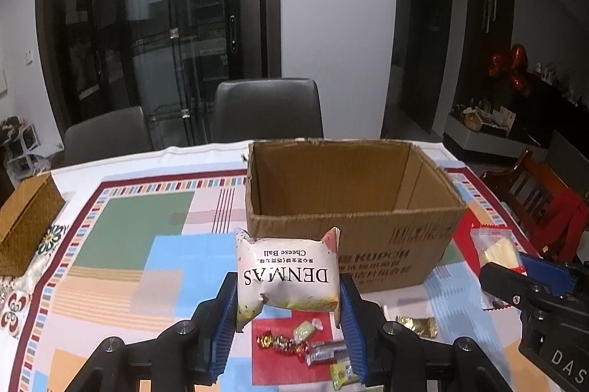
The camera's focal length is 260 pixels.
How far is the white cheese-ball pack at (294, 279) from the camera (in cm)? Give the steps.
Real span ≈ 4.1 cm
Opposite edges: (238, 280), (339, 279)
Span in the image = √((339 - 238)² + (280 - 279)²) = 101 px
Depth = focal length · real span / span in the image = 260 · 4.1 / 101 = 10.6 cm
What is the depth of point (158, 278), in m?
0.34
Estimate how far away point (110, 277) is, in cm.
33.2
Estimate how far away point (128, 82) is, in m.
1.19
